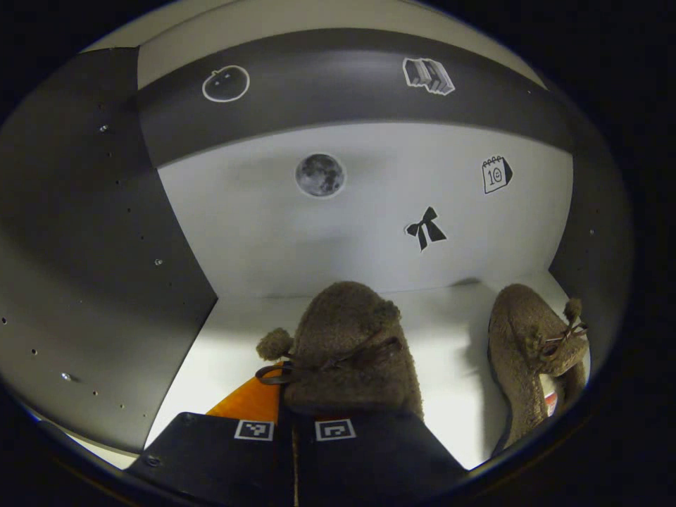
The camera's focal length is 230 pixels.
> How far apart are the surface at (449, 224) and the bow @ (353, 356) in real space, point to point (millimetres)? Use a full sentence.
The surface at (449, 224) and the bow @ (353, 356) are 156 mm apart.
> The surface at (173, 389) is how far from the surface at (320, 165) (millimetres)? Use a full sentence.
As the crow flies, the surface at (320, 165) to the surface at (173, 389) is 280 mm.
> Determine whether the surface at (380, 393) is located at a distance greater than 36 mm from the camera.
Yes
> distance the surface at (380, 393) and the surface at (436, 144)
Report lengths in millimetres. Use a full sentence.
Taking depth into account, the surface at (380, 393) and the surface at (436, 144) are 189 mm apart.
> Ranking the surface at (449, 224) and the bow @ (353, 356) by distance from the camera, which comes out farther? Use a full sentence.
Of the surface at (449, 224) and the bow @ (353, 356), the one farther from the camera is the surface at (449, 224).
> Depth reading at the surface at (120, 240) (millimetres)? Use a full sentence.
Measured from the camera, the surface at (120, 240) is 118 mm away.
